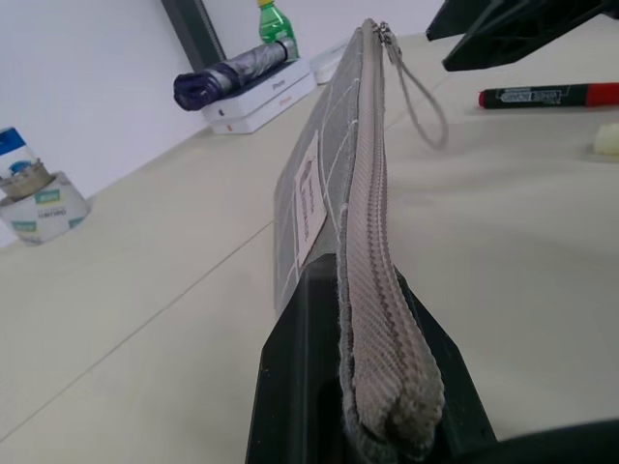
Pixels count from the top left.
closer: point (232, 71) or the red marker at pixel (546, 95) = The red marker at pixel (546, 95)
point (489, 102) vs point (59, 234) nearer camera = Point (489, 102)
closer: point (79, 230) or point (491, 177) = Point (491, 177)
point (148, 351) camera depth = 9.8 inches
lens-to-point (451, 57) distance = 6.9 inches
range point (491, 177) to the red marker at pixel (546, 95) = 4.9 inches
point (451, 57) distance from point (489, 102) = 8.6 inches
